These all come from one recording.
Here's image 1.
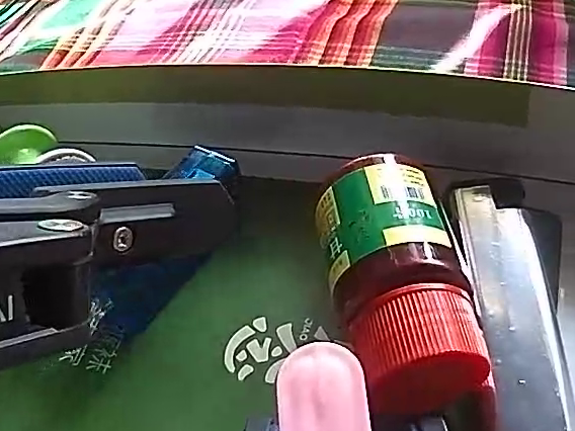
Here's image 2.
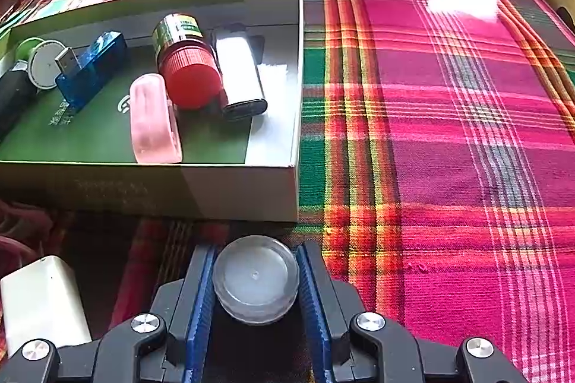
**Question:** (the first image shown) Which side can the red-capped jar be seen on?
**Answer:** right

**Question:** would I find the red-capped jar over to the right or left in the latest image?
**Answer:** left

